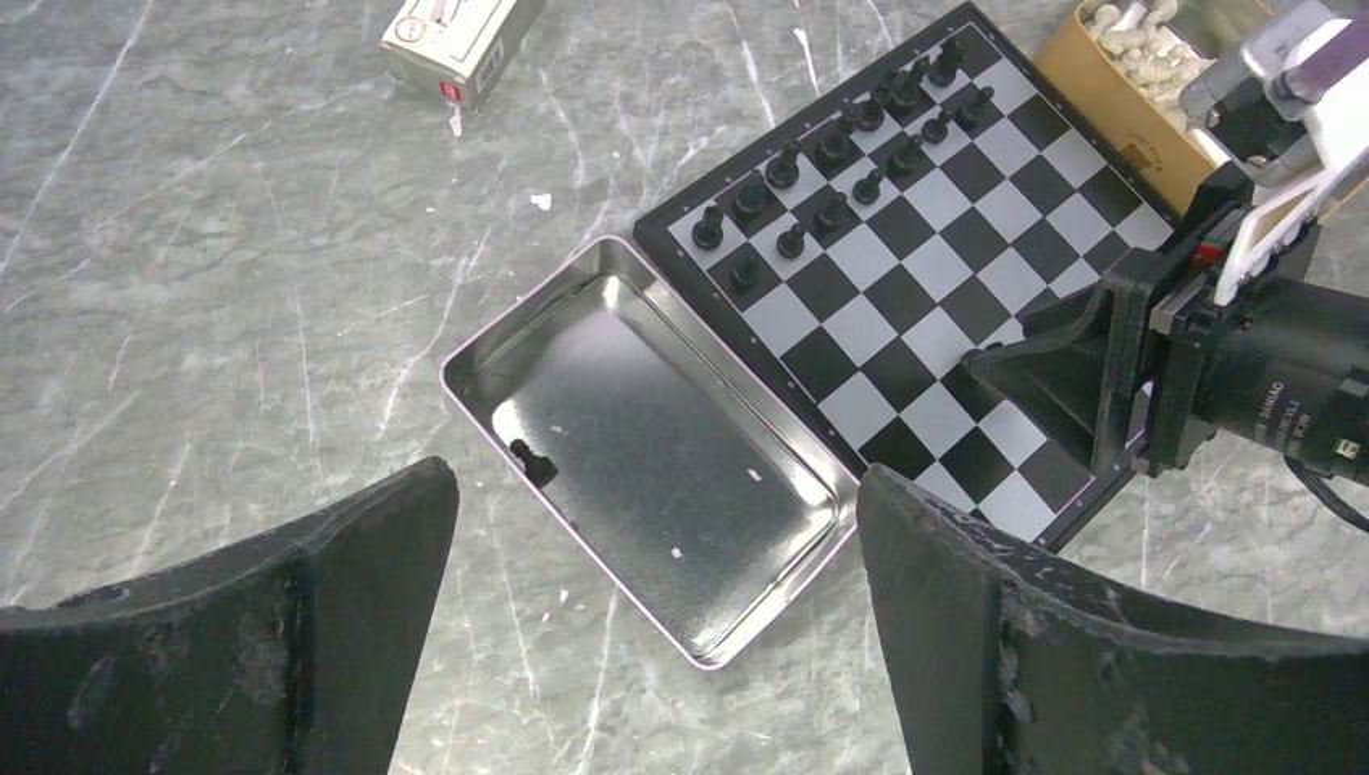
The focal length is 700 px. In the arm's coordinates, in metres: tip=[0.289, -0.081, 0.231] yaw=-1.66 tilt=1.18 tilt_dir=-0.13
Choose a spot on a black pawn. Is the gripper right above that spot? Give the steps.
Black pawn: pixel (706, 234)
Going straight down, the gripper lands at: (624, 547)
Offset right in the picture ~ 0.038 m
Offset up in the picture ~ 0.170 m
Picture right, in the arm's axes = (cos(yaw), sin(yaw)) = (cos(-1.66), sin(-1.66)) = (-0.089, -0.996)
Picture up, in the arm's axes = (-sin(yaw), cos(yaw)) = (0.996, -0.089)
Move = offset right * picture right + offset up * picture up = 0.038 * (-0.089, -0.996) + 0.170 * (0.996, -0.089) = (0.166, -0.053) m
New position = tip + move = (0.289, -0.081) + (0.166, -0.053) = (0.455, -0.134) m
Distance to move = sqrt(0.166**2 + (-0.053)**2) = 0.174 m
Lined up (within 0.02 m)? 0.174 >= 0.02, so no
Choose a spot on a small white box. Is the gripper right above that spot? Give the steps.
Small white box: pixel (449, 44)
Going straight down, the gripper lands at: (624, 547)
Offset right in the picture ~ -0.109 m
Offset up in the picture ~ 0.269 m
Picture right, in the arm's axes = (cos(yaw), sin(yaw)) = (cos(-1.66), sin(-1.66)) = (-0.089, -0.996)
Picture up, in the arm's axes = (-sin(yaw), cos(yaw)) = (0.996, -0.089)
Move = offset right * picture right + offset up * picture up = -0.109 * (-0.089, -0.996) + 0.269 * (0.996, -0.089) = (0.278, 0.085) m
New position = tip + move = (0.289, -0.081) + (0.278, 0.085) = (0.567, 0.004) m
Distance to move = sqrt(0.278**2 + 0.085**2) = 0.291 m
Lined up (within 0.02 m)? 0.291 >= 0.02, so no
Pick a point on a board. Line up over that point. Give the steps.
Board: pixel (990, 230)
Going straight down, the gripper lands at: (624, 547)
Offset right in the picture ~ 0.209 m
Offset up in the picture ~ 0.187 m
Picture right, in the arm's axes = (cos(yaw), sin(yaw)) = (cos(-1.66), sin(-1.66)) = (-0.089, -0.996)
Picture up, in the arm's axes = (-sin(yaw), cos(yaw)) = (0.996, -0.089)
Move = offset right * picture right + offset up * picture up = 0.209 * (-0.089, -0.996) + 0.187 * (0.996, -0.089) = (0.168, -0.225) m
New position = tip + move = (0.289, -0.081) + (0.168, -0.225) = (0.457, -0.306) m
Distance to move = sqrt(0.168**2 + (-0.225)**2) = 0.281 m
Lined up before the move (within 0.02 m)? 0.281 >= 0.02, so no
